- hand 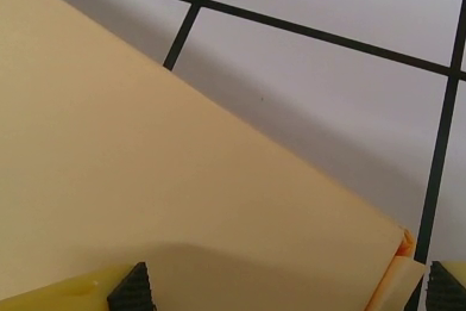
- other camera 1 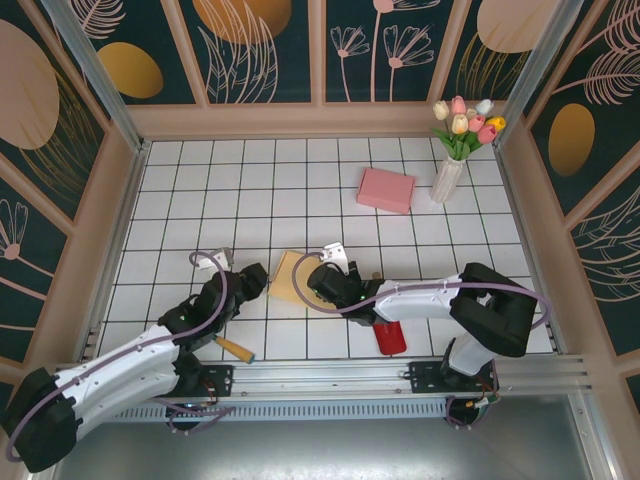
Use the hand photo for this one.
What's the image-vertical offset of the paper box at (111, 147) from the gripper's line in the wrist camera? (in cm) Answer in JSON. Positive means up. {"up_cm": 1.7}
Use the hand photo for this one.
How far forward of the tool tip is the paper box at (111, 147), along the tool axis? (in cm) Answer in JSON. {"answer_cm": 2.6}
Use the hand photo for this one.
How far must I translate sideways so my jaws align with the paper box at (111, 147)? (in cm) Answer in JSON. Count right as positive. {"right_cm": -4.1}
